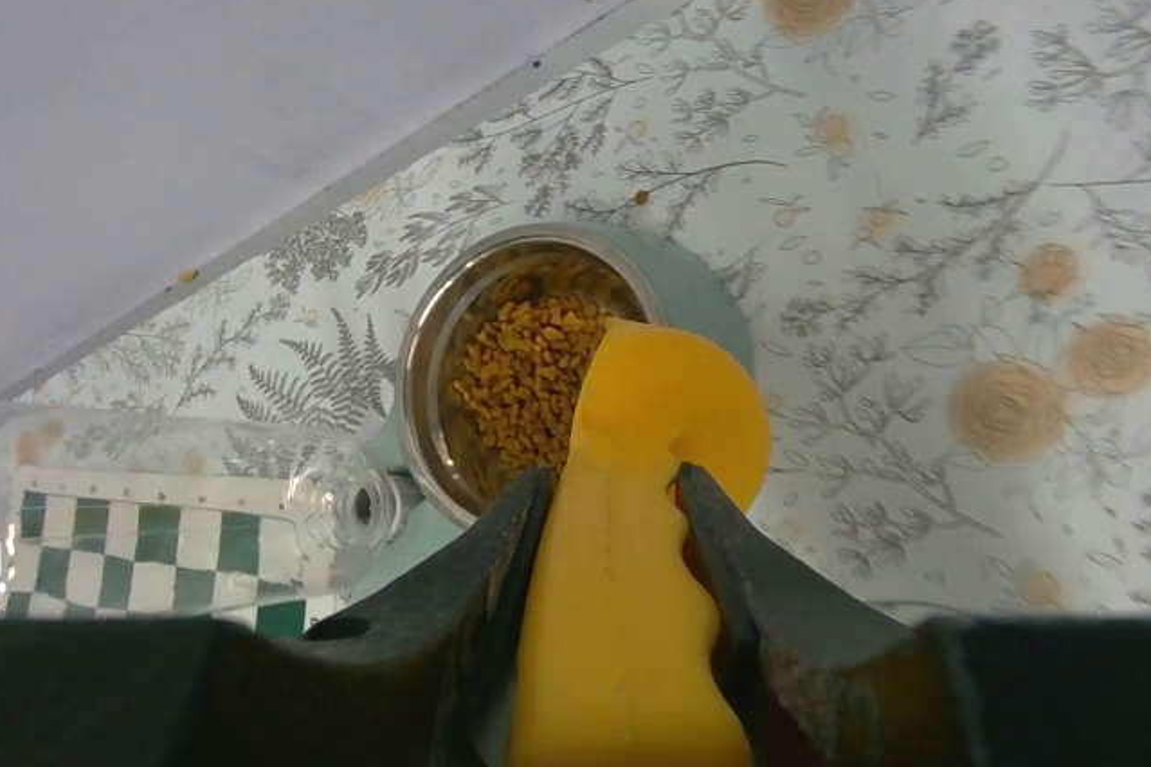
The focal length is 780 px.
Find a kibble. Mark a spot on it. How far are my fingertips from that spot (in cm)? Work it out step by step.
Where the fingertips would meet: pixel (613, 485), depth ≈ 14.9 cm
Kibble: pixel (528, 351), depth ≈ 35.8 cm
Ahead = object depth - fingertip depth = 35.8 - 14.9 = 20.9 cm
Right of the fingertips ≈ -4.0 cm
Down from the fingertips ≈ -3.5 cm
Total distance = √(ahead² + right² + down²) = √(20.9² + (-4.0)² + (-3.5)²) = 21.6 cm
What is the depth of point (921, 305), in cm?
31.3
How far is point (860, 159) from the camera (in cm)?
33.1
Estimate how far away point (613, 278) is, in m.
0.323
